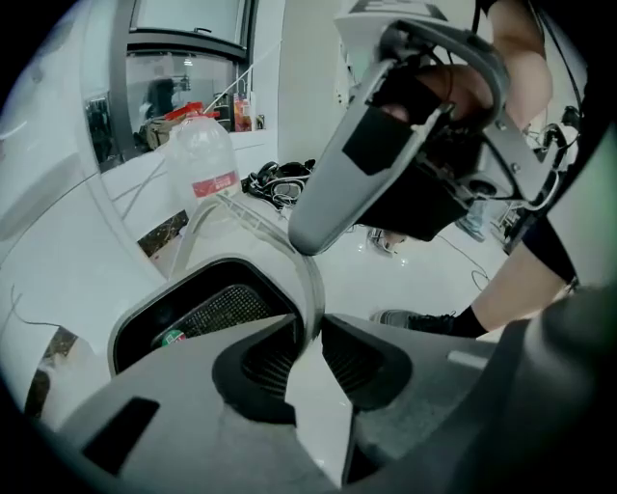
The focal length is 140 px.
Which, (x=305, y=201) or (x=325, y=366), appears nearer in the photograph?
(x=305, y=201)

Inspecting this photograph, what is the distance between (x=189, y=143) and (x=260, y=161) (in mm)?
673

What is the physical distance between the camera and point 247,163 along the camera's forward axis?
834mm

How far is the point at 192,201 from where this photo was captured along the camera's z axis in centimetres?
43.6

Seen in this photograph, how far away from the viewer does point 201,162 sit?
371 mm

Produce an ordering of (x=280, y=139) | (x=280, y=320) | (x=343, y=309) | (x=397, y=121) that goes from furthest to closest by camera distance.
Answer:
1. (x=280, y=139)
2. (x=343, y=309)
3. (x=280, y=320)
4. (x=397, y=121)

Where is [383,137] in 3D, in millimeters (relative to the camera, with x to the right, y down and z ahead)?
(33, -48, 53)

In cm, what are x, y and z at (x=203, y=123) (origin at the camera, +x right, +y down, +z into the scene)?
(-35.1, -39.9, 33.5)

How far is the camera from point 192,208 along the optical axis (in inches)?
18.13

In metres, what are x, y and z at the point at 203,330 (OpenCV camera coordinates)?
(-0.172, 0.142, 0.185)

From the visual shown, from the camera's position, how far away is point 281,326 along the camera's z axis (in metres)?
0.069

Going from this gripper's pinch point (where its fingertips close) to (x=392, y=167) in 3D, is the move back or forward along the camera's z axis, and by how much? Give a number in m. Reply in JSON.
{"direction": "back", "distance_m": 0.053}

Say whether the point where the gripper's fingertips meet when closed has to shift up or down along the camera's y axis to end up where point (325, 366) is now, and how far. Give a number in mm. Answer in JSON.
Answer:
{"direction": "down", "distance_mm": 228}

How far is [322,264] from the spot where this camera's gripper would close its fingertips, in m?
0.400

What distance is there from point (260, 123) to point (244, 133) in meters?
0.205

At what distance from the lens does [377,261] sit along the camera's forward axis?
1.738ft

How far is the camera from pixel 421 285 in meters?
0.454

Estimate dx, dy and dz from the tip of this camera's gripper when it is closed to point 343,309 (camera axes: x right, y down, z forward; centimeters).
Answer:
(9.0, 13.4, 28.0)

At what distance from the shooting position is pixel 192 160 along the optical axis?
0.352m

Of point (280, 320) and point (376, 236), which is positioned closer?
point (280, 320)

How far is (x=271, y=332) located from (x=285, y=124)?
128.7cm

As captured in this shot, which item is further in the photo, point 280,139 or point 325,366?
point 280,139

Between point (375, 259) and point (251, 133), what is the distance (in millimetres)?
1040

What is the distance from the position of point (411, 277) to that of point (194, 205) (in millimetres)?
858

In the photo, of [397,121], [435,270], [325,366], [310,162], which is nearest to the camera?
[397,121]

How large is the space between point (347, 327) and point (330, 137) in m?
1.146

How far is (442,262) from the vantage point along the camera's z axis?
0.537 meters
